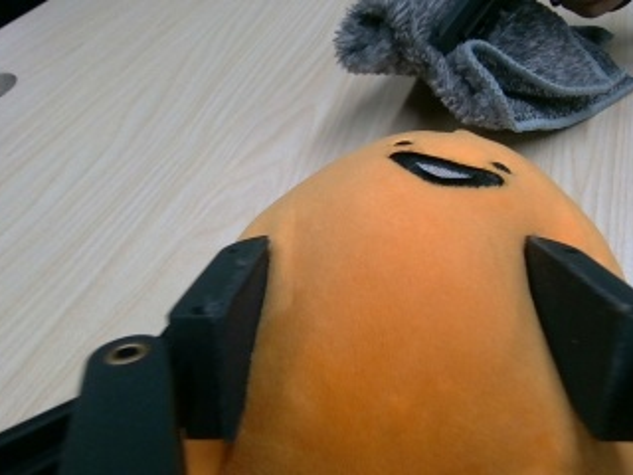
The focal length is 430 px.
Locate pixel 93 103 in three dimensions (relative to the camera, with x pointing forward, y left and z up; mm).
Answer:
(337, 165, 100)

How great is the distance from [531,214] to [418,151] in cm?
3.6

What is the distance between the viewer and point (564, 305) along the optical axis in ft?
0.258

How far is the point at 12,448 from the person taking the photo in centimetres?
6.5

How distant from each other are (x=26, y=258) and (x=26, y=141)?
11.6 cm

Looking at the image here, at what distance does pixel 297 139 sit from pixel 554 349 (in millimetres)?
216

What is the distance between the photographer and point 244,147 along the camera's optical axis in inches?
10.85

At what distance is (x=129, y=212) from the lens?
0.837ft

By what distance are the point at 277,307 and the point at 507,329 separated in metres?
0.047

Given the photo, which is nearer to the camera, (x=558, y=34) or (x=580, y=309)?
(x=580, y=309)

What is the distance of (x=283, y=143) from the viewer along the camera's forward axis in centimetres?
27.1

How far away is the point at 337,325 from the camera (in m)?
0.086

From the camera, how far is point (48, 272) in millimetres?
238

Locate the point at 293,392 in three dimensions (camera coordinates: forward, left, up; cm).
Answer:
(8.4, 0.4, -3.0)

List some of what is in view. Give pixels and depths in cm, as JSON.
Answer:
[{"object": "grey cloth", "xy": [523, 68], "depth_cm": 22.3}, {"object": "orange plush toy", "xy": [434, 327], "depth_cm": 8.2}]

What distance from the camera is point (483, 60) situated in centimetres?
21.8

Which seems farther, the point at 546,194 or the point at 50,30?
the point at 50,30

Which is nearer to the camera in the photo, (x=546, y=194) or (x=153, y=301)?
(x=546, y=194)
